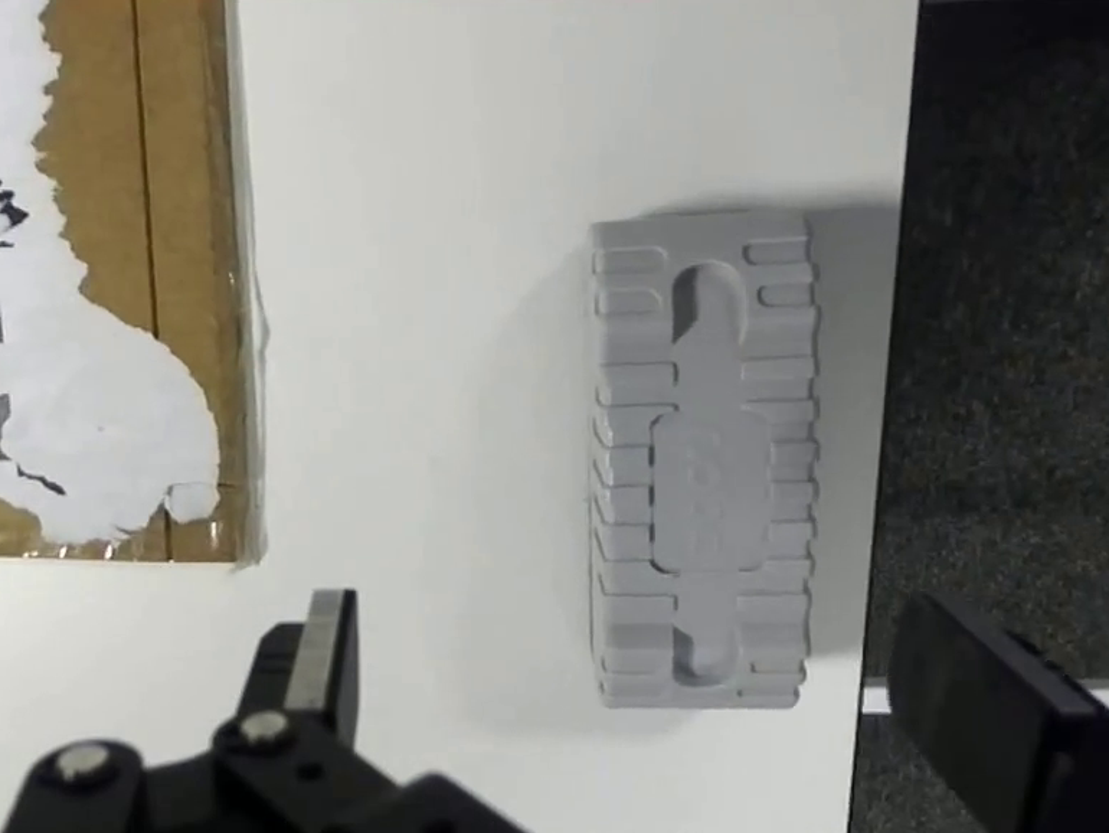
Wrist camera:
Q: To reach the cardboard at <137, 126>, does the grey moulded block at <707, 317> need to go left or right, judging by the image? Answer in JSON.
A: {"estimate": "left"}
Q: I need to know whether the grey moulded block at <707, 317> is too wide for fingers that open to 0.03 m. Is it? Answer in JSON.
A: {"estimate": true}
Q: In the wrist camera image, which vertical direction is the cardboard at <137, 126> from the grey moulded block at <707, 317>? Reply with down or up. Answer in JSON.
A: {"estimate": "up"}
